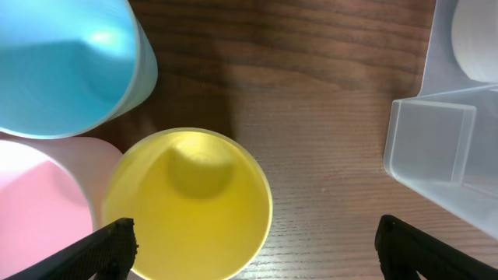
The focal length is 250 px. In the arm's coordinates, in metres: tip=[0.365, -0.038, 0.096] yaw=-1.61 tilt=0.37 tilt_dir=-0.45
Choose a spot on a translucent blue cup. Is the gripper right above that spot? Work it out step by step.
Translucent blue cup: pixel (78, 63)
Where the gripper would land: (228, 169)
Error right in the image ≈ -0.102 m
Error up in the image ≈ 0.075 m
Image right, in the arm's axes = (cos(yaw), sin(yaw)) = (cos(-1.61), sin(-1.61)) = (-0.039, -0.999)
Image up, in the arm's axes = (-sin(yaw), cos(yaw)) = (0.999, -0.039)
Move = error right * image right + error up * image up = -0.102 * (-0.039, -0.999) + 0.075 * (0.999, -0.039) = (0.079, 0.099) m
Target = tip + move = (0.365, -0.038) + (0.079, 0.099) = (0.444, 0.061) m
Distance to move = sqrt(0.079^2 + 0.099^2) = 0.127 m
Lined up (within 0.02 m)? 0.127 >= 0.02, so no
